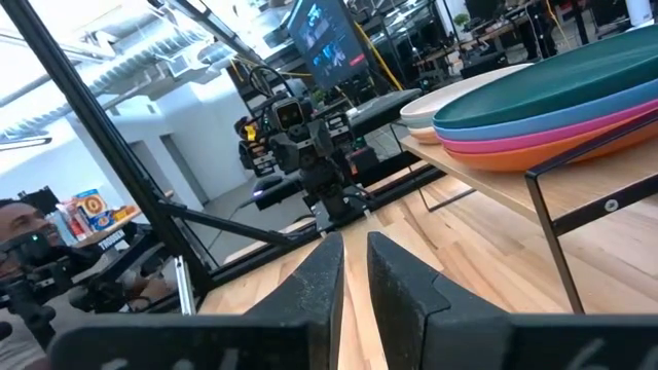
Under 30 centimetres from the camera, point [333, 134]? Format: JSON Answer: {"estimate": false}
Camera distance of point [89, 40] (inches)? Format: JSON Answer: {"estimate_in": 147.4}
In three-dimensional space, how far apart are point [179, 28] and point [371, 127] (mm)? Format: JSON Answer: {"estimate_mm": 3931}
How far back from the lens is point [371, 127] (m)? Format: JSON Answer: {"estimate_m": 1.145}
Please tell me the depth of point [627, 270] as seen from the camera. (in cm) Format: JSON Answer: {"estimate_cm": 31.9}
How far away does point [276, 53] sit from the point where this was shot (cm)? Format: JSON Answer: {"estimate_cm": 449.9}
